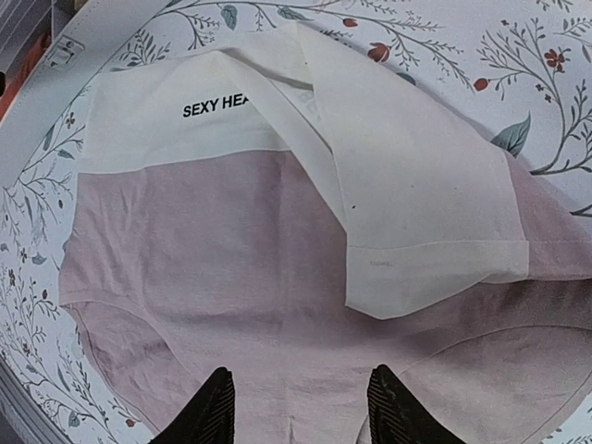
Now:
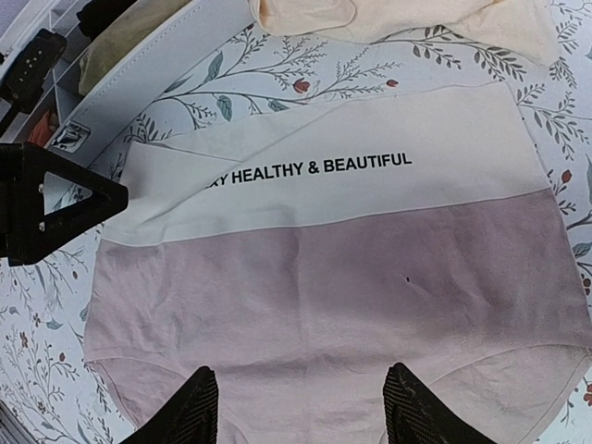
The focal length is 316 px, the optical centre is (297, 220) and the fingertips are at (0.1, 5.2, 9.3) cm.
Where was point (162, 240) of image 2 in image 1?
[141, 166]
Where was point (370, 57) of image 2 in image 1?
out of view
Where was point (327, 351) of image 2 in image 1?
[309, 303]
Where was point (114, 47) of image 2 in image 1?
out of view
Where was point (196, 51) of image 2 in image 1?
out of view
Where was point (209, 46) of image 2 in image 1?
out of view
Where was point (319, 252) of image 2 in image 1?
[306, 181]
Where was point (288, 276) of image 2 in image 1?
[265, 208]
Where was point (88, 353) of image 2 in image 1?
[62, 295]
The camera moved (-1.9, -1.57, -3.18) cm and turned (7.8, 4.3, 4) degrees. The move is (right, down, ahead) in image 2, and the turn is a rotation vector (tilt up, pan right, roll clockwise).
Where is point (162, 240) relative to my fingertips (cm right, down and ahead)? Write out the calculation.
In image 1: (141, 166)
Lens distortion: too large to triangulate
Estimated depth: about 20.3 cm
Right of the camera: about -9.3 cm
Down from the camera: about 1.4 cm
Offset = (right, down, depth) - fingertips = (-9.3, 1.4, 20.3) - (0.1, 5.2, 9.3) = (-9.4, -3.8, 11.0) cm
Between the fingers? no
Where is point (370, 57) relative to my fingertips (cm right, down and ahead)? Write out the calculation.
In image 1: out of view, so can't triangulate
Estimated depth: about 18.6 cm
Right of the camera: about 4.8 cm
Down from the camera: about -10.7 cm
Offset = (right, down, depth) - fingertips = (4.8, -10.7, 18.6) - (0.1, 5.2, 9.3) = (4.7, -15.9, 9.3) cm
Between the fingers? no
